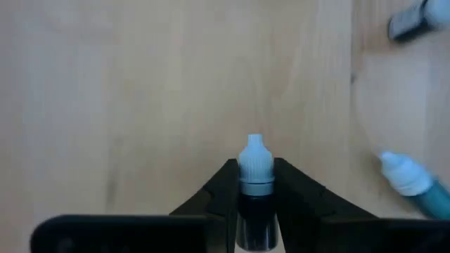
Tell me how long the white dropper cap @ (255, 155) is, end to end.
I'd say 0.026m.
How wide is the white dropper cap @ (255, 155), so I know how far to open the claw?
Around 0.014m, I'd say.
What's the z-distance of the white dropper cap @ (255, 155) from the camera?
Looks like 0.093m.
